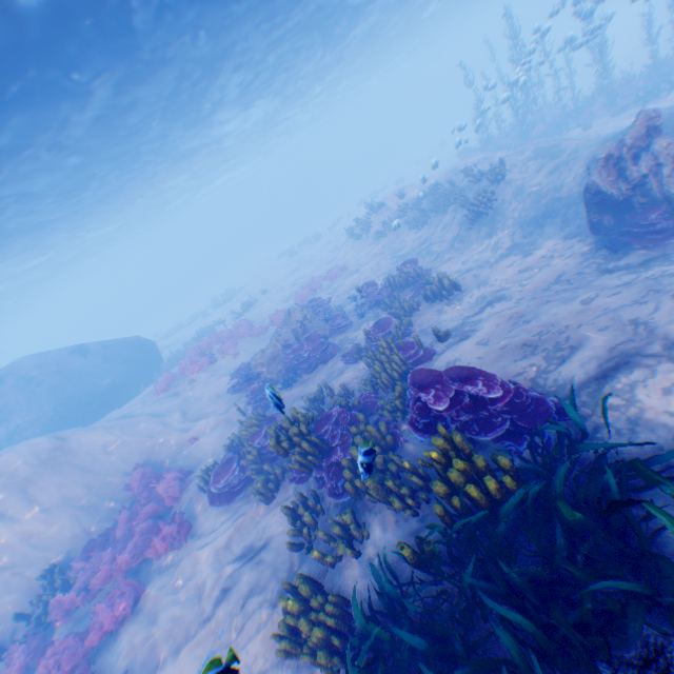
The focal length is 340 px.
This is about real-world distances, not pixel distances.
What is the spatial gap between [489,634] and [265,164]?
75.8m

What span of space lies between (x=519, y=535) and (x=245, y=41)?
22094 mm

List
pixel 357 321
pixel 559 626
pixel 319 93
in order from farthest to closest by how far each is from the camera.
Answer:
pixel 319 93, pixel 357 321, pixel 559 626

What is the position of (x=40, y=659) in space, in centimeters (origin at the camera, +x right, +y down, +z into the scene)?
(-713, 776, 810)

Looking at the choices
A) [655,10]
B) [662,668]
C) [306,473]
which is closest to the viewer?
[662,668]

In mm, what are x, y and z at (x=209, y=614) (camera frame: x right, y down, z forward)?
(-2713, 5883, 7145)

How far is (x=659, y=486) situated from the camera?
3.08 metres

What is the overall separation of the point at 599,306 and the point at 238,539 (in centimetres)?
954

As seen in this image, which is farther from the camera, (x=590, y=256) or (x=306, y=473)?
(x=590, y=256)

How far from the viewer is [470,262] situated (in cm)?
1380

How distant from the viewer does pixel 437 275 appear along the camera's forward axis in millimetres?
12422

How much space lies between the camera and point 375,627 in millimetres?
4207

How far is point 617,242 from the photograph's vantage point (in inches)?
361

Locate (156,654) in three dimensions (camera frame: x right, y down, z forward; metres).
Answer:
(-3.77, 6.64, 7.04)

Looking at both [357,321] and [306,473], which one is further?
[357,321]

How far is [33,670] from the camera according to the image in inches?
336

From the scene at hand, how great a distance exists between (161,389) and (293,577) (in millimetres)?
13976

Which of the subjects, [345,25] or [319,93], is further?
[319,93]

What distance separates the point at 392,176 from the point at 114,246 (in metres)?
42.4

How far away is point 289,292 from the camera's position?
26.3 meters

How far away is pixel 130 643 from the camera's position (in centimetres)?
757

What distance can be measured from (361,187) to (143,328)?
50073 millimetres

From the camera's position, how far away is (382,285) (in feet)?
47.4
